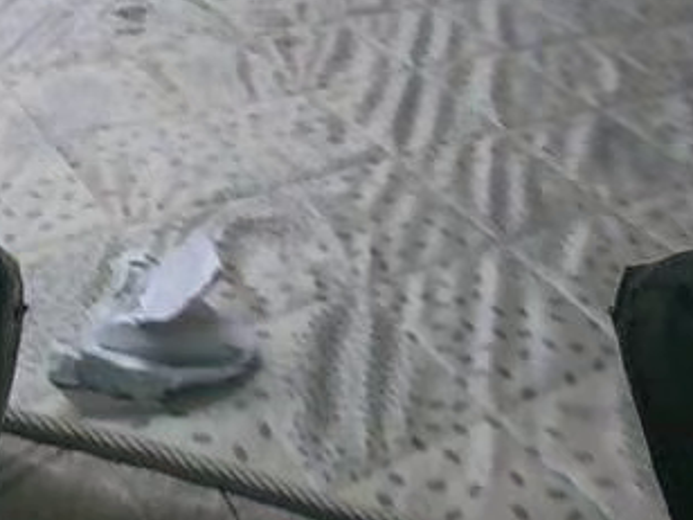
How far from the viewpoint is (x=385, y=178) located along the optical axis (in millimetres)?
571

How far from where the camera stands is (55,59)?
63.6 cm

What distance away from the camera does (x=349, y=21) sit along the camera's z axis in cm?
75.0

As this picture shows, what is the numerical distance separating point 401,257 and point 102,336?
0.18 metres

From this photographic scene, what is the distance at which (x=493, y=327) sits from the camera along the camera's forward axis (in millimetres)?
480

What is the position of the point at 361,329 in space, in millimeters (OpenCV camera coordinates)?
(6, 35, 462)

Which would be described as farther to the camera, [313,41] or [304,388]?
[313,41]

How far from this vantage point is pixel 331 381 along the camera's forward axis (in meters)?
0.43

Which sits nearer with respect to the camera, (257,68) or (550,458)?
(550,458)

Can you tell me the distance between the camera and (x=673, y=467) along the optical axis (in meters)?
0.10

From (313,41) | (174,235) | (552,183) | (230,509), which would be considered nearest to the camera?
(230,509)

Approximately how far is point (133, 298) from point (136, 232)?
62 millimetres

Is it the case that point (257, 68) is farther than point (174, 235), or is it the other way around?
point (257, 68)

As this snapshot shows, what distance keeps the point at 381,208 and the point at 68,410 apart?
0.23m

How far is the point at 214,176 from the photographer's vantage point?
546mm

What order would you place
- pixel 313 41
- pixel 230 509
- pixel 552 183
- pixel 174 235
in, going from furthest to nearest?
pixel 313 41, pixel 552 183, pixel 174 235, pixel 230 509

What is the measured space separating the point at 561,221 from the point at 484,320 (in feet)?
0.38

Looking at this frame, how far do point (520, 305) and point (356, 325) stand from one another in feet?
0.30

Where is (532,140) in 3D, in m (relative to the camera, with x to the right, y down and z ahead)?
(0.124, -0.081, 0.639)

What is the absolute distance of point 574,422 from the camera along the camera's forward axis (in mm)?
438

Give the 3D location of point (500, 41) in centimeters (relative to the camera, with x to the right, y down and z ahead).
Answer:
(12.3, -17.7, 75.8)

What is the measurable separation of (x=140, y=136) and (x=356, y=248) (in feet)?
0.54

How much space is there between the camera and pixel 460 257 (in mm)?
521
